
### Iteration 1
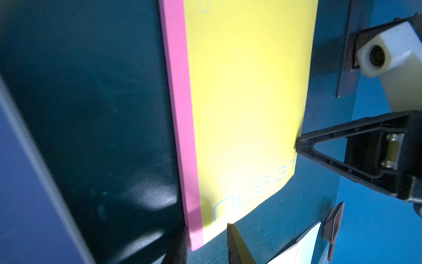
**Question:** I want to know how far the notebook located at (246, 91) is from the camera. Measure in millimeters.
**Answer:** ~98 millimeters.

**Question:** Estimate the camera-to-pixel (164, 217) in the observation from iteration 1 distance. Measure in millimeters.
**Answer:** ~86 millimeters.


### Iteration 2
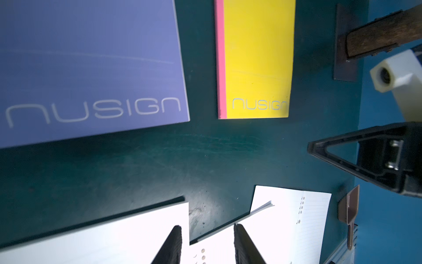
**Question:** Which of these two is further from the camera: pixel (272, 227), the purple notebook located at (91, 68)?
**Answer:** Pixel (272, 227).

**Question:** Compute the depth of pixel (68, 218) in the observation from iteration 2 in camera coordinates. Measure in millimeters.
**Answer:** ~124 millimeters.

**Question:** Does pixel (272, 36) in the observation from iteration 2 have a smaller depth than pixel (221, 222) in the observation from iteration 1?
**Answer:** No.

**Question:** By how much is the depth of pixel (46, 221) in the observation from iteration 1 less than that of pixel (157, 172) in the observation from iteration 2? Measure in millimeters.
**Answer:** 102 millimeters.

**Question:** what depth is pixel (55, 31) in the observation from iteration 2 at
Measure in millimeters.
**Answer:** ~107 millimeters.

